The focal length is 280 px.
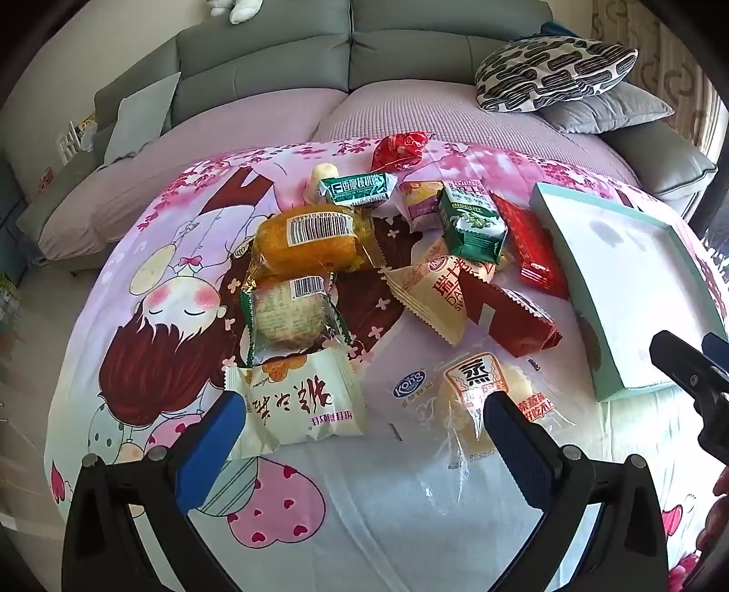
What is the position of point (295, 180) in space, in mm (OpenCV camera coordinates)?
(-81, -159, 302)

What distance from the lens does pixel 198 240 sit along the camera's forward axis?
247 millimetres

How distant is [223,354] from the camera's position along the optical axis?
0.631 ft

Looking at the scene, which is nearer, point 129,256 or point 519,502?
point 519,502

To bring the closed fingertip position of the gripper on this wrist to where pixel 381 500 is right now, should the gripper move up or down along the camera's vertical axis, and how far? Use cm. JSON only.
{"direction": "down", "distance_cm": 7.1}

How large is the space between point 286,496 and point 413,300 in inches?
5.85

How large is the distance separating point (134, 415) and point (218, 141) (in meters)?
0.600

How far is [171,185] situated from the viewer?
1.113 ft

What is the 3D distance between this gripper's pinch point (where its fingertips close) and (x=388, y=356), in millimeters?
57

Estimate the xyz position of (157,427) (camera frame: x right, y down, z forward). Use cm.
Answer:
(-15.4, 8.6, 15.6)

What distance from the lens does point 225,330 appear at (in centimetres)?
20.5

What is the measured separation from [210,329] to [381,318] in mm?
138

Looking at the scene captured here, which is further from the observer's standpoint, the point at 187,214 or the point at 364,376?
the point at 187,214

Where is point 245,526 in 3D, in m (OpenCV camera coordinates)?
(-0.073, 0.132, 0.125)

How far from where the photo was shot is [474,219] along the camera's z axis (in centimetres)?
16.6

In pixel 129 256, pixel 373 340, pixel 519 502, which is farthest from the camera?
pixel 129 256

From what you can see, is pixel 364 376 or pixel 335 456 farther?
pixel 364 376

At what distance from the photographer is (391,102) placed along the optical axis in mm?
481

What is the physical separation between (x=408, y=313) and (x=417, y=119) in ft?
1.341

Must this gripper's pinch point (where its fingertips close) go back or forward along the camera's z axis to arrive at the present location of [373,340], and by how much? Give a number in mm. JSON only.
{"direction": "forward", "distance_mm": 61}

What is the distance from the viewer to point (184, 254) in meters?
0.238

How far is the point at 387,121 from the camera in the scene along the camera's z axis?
0.415m

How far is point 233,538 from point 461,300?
0.698ft

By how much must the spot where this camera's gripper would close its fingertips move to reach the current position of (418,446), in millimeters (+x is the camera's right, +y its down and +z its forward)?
(33, 43, 19)

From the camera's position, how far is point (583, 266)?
20.7 centimetres

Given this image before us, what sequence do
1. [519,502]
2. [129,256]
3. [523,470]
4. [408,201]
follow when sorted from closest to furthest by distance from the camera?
[523,470], [519,502], [408,201], [129,256]

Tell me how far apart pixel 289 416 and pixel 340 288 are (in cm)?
10.8
